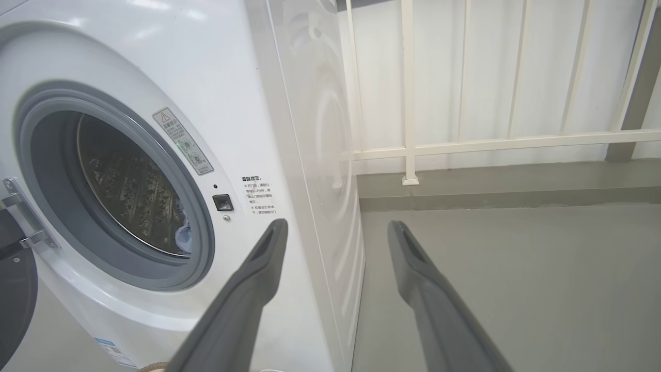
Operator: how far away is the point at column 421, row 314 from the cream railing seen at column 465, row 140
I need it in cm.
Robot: 124.1
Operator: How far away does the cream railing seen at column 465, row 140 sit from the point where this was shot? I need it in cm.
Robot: 112.2
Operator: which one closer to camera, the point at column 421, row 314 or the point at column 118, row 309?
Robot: point at column 421, row 314
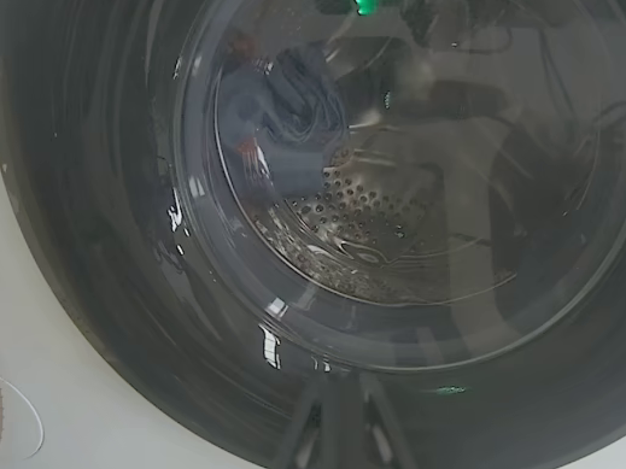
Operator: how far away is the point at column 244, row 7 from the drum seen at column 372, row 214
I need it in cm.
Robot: 14.8
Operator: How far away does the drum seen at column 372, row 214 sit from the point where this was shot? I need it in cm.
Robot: 41.1
